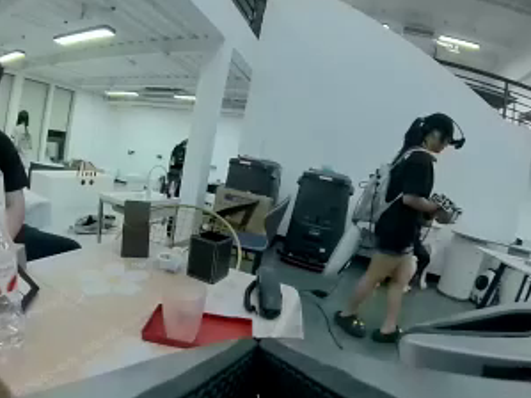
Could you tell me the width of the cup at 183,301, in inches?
The cup at 183,301: about 2.8 inches.
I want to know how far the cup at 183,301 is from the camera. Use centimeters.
The depth is 40.4 centimeters.
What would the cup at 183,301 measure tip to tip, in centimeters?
10.8 centimeters or so.
